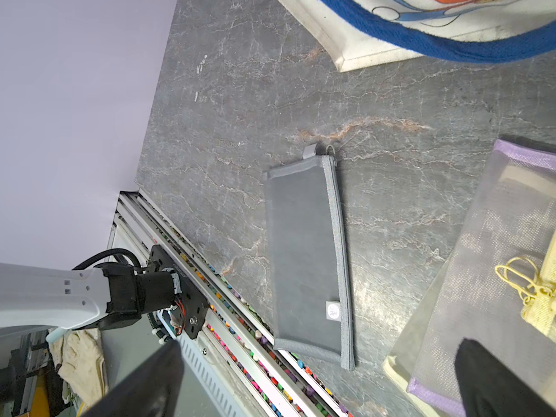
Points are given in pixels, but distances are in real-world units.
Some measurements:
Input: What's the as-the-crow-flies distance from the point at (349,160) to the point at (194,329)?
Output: roughly 37.4cm
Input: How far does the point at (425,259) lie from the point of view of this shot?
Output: roughly 26.0cm
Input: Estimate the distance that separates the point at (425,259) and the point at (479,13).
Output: roughly 20.7cm
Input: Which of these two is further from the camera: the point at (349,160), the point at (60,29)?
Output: the point at (60,29)
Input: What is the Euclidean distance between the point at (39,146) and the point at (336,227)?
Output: roughly 61.3cm
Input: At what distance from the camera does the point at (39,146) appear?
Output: roughly 61.7cm
